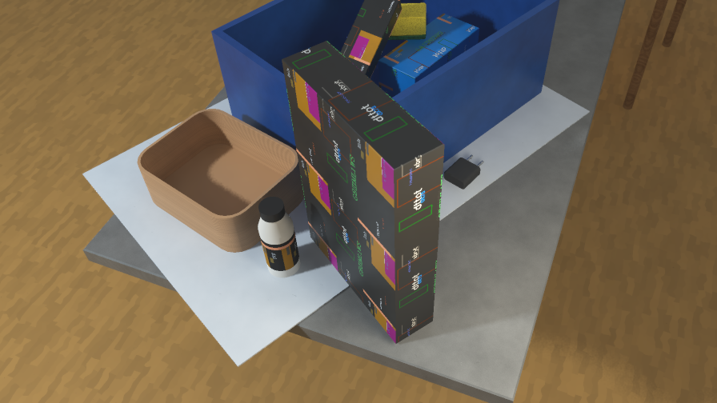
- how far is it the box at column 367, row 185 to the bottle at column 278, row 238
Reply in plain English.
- distance from the box at column 367, row 185 to the bottle at column 278, row 238 is roughly 8.0 inches
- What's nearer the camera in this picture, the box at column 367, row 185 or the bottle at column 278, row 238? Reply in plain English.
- Out of the box at column 367, row 185 and the bottle at column 278, row 238, closest to the camera is the box.
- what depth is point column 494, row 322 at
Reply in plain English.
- In camera coordinates, point column 494, row 322 has a depth of 31.2 inches.
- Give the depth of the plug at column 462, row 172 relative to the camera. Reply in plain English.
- The depth of the plug at column 462, row 172 is 36.8 inches.
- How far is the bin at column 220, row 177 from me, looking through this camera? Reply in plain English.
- The depth at the bin at column 220, row 177 is 38.3 inches.
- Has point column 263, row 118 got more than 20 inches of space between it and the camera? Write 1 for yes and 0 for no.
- 1
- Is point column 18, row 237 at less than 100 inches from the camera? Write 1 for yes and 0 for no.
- 1
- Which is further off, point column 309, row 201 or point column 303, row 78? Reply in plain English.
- Between point column 309, row 201 and point column 303, row 78, the greater distance from the camera belongs to point column 309, row 201.
